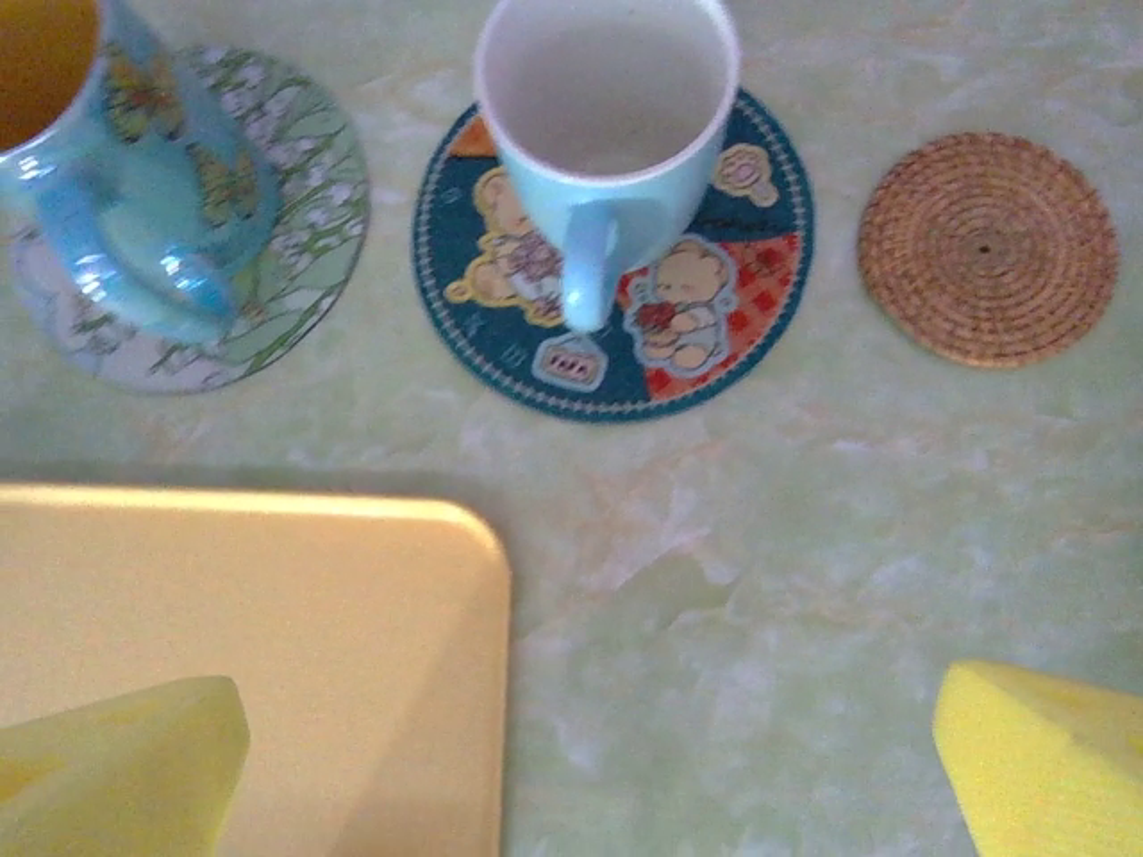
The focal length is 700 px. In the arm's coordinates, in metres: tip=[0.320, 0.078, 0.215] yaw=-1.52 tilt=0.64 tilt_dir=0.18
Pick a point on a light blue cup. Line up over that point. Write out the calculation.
Light blue cup: pixel (604, 97)
Going straight down, the gripper lands at: (635, 614)
Error right in the picture ~ -0.004 m
Error up in the picture ~ 0.203 m
Picture right, in the arm's axes = (cos(yaw), sin(yaw)) = (cos(-1.52), sin(-1.52)) = (0.051, -0.999)
Picture up, in the arm's axes = (-sin(yaw), cos(yaw)) = (0.999, 0.051)
Move = error right * picture right + error up * picture up = -0.004 * (0.051, -0.999) + 0.203 * (0.999, 0.051) = (0.203, 0.014) m
New position = tip + move = (0.320, 0.078) + (0.203, 0.014) = (0.523, 0.092) m
Distance to move = sqrt(0.203**2 + 0.014**2) = 0.203 m
Already lined up (within 0.02 m)? 0.203 >= 0.02, so no
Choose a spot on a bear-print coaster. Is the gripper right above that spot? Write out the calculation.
Bear-print coaster: pixel (697, 316)
Going straight down, the gripper lands at: (635, 614)
Error right in the picture ~ 0.031 m
Error up in the picture ~ 0.127 m
Picture right, in the arm's axes = (cos(yaw), sin(yaw)) = (cos(-1.52), sin(-1.52)) = (0.051, -0.999)
Picture up, in the arm's axes = (-sin(yaw), cos(yaw)) = (0.999, 0.051)
Move = error right * picture right + error up * picture up = 0.031 * (0.051, -0.999) + 0.127 * (0.999, 0.051) = (0.128, -0.024) m
New position = tip + move = (0.320, 0.078) + (0.128, -0.024) = (0.448, 0.054) m
Distance to move = sqrt(0.128**2 + (-0.024)**2) = 0.130 m
Lined up (within 0.02 m)? 0.130 >= 0.02, so no
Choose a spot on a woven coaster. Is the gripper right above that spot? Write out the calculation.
Woven coaster: pixel (986, 250)
Going straight down, the gripper lands at: (635, 614)
Error right in the picture ~ 0.158 m
Error up in the picture ~ 0.150 m
Picture right, in the arm's axes = (cos(yaw), sin(yaw)) = (cos(-1.52), sin(-1.52)) = (0.051, -0.999)
Picture up, in the arm's axes = (-sin(yaw), cos(yaw)) = (0.999, 0.051)
Move = error right * picture right + error up * picture up = 0.158 * (0.051, -0.999) + 0.150 * (0.999, 0.051) = (0.158, -0.150) m
New position = tip + move = (0.320, 0.078) + (0.158, -0.150) = (0.478, -0.072) m
Distance to move = sqrt(0.158**2 + (-0.150)**2) = 0.218 m
Lined up (within 0.02 m)? 0.218 >= 0.02, so no
